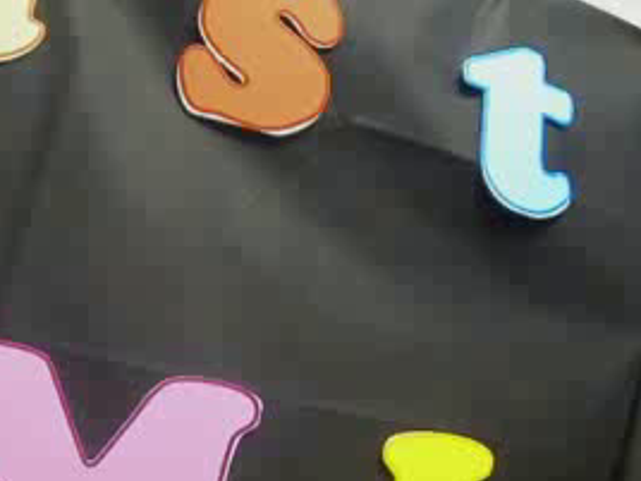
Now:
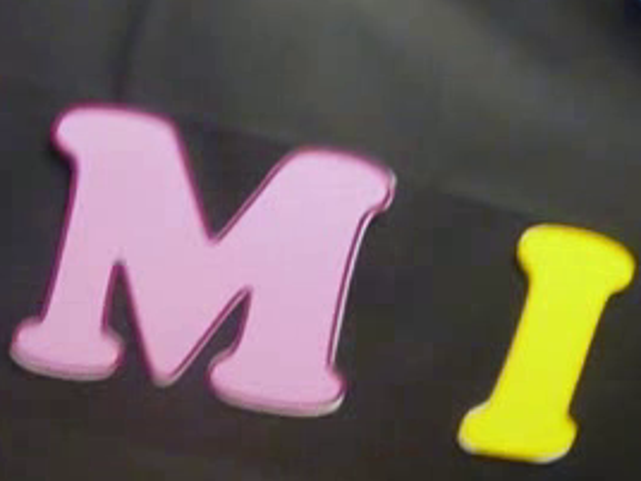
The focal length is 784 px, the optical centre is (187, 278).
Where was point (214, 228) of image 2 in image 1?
[90, 453]
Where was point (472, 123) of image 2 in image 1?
[334, 340]
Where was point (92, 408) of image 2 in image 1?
out of view
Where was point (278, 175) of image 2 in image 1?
[151, 402]
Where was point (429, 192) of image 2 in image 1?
[295, 409]
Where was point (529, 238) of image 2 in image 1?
[393, 443]
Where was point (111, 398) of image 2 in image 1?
out of view
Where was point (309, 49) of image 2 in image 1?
[178, 269]
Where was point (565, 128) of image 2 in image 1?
[423, 333]
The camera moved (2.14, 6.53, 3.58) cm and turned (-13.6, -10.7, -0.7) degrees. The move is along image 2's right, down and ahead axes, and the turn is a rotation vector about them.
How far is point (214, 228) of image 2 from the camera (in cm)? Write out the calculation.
In image 1: (90, 453)
Lens distortion: too large to triangulate
Depth by eye ≈ 81.2 cm
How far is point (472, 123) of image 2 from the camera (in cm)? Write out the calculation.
In image 1: (334, 340)
Lens distortion: too large to triangulate
Depth by eye ≈ 79.8 cm
